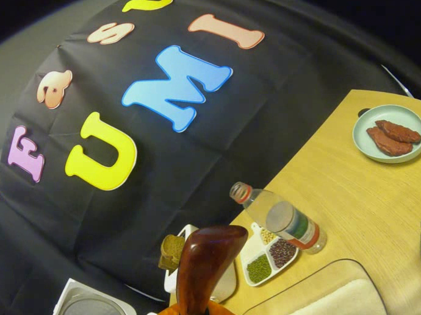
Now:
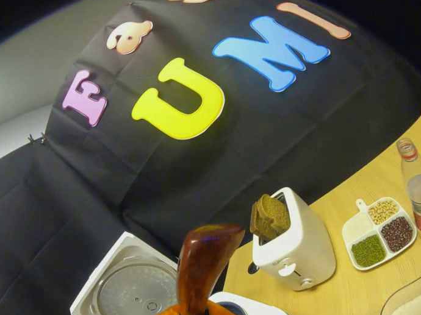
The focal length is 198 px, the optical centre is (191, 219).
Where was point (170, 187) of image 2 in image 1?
[109, 230]
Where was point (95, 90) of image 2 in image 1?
[33, 147]
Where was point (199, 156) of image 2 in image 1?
[126, 201]
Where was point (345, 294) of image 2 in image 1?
[250, 305]
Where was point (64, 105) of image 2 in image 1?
[10, 161]
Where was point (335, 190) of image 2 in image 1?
[245, 212]
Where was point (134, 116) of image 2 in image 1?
[67, 172]
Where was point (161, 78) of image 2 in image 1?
[83, 134]
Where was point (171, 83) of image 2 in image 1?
[91, 138]
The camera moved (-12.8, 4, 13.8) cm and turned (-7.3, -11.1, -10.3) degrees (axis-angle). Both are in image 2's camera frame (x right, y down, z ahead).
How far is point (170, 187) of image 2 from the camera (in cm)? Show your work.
Match in image 1: (109, 230)
Lens distortion: too large to triangulate
Estimated depth ≈ 82.8 cm
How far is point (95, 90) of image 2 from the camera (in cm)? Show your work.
Match in image 1: (33, 147)
Lens distortion: too large to triangulate
Estimated depth ≈ 63.6 cm
